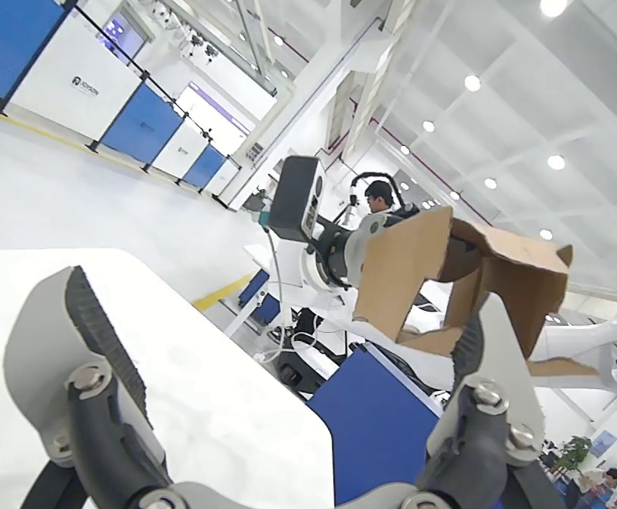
> Determine the distance from the spot at (407,408) to the spot at (372,240). [cm] Answer in a sentence.
The distance from the spot at (407,408) to the spot at (372,240) is 96.1 centimeters.
> Determine the distance from the spot at (178,350) to the spot at (101,244). [cm] Answer in a sentence.
The distance from the spot at (178,350) to the spot at (101,244) is 219.3 centimeters.
> Determine the distance from the spot at (221,195) to the spot at (196,144). [cm] Answer in a sentence.
The distance from the spot at (221,195) to the spot at (196,144) is 126.1 centimeters.
> Is it the spot at (101,244) or the spot at (178,350) that's farther from the camera? Answer in a sentence.
From the camera's viewpoint, the farther of the spot at (101,244) and the spot at (178,350) is the spot at (101,244).
> Is the gap between the camera and the spot at (372,240) smaller than 80 centimeters? Return a boolean.
True
> So how far away from us is the spot at (196,144) in this picture? [cm] Answer in a sentence.
Looking through the camera, the spot at (196,144) is about 589.9 centimeters away.
> Which is closer to the camera if you compare the spot at (407,408) and the spot at (221,195)? Answer in a sentence.
Between the spot at (407,408) and the spot at (221,195), the one closer to the camera is the spot at (407,408).
> Report the depth value at the spot at (209,432). [cm] Answer in a sentence.
The camera is separated from the spot at (209,432) by 45.9 centimeters.
